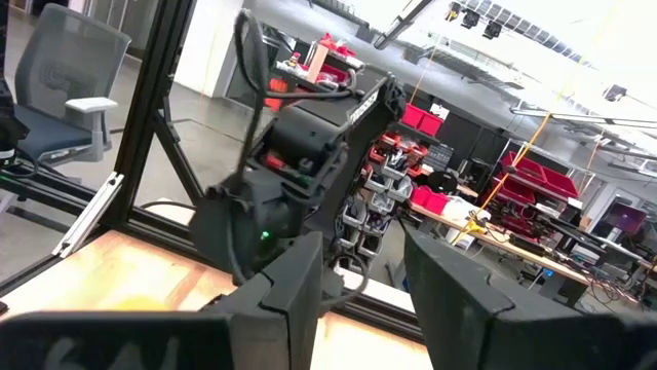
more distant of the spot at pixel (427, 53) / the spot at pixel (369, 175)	the spot at pixel (427, 53)
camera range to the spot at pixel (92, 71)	1.78 m
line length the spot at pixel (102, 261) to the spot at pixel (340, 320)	0.42 m
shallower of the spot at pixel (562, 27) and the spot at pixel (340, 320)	the spot at pixel (340, 320)
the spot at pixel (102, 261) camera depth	0.51 m
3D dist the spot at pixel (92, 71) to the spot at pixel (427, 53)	4.30 m
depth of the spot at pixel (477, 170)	4.50 m
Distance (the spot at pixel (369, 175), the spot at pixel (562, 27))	3.39 m
